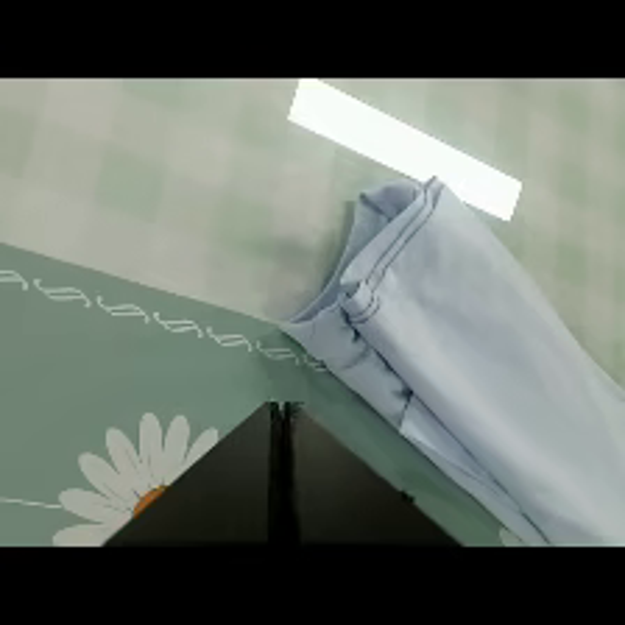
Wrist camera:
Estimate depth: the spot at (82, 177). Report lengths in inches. The camera is 15.4 inches from the spot at (82, 177).
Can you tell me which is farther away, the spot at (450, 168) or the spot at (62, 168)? The spot at (450, 168), I'd say.
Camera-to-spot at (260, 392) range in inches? I'd estimate 16.6 inches.
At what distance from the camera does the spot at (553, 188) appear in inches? I'd say 24.1 inches.
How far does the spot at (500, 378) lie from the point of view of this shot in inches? Looks like 19.3 inches.
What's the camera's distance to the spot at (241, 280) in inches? Somewhere near 16.9 inches.
